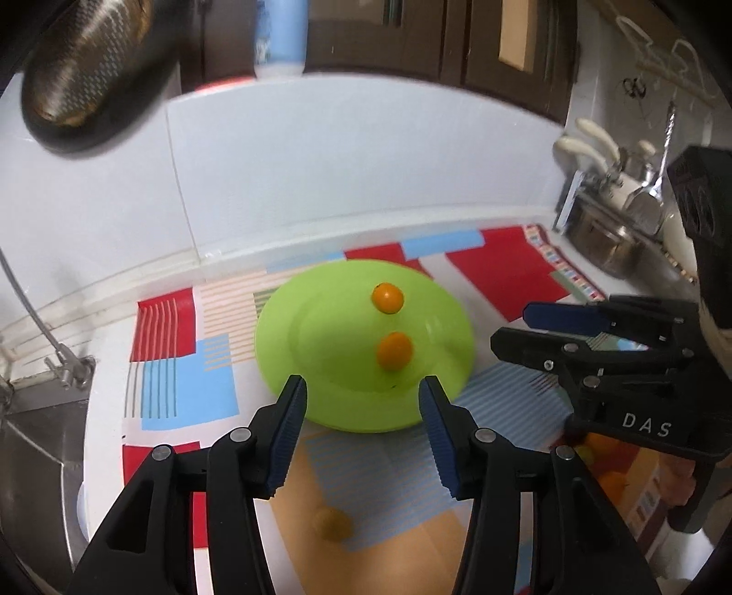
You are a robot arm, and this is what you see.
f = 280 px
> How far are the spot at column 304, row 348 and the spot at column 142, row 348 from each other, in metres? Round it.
It's about 0.19 metres.
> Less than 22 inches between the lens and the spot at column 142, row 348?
yes
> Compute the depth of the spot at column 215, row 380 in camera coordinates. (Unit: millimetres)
The spot at column 215, row 380 sits about 241 millimetres away.
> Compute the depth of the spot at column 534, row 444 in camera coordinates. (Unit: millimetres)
It's roughly 203 millimetres from the lens.
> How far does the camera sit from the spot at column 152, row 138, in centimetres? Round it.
I'd say 19 centimetres.
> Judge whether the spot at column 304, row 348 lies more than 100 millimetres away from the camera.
yes
